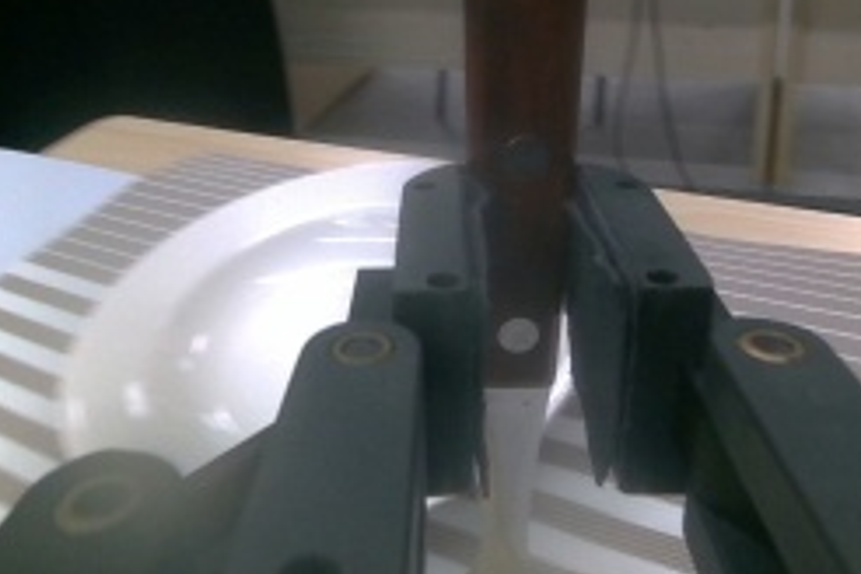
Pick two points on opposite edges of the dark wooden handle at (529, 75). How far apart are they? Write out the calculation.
Physical span ≈ 1.2 cm
Edge pixels: (467, 75), (579, 75)
Apparent span = 579 - 467 = 112 px
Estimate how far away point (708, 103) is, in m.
1.482
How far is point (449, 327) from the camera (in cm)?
7.1
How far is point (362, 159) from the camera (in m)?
0.514
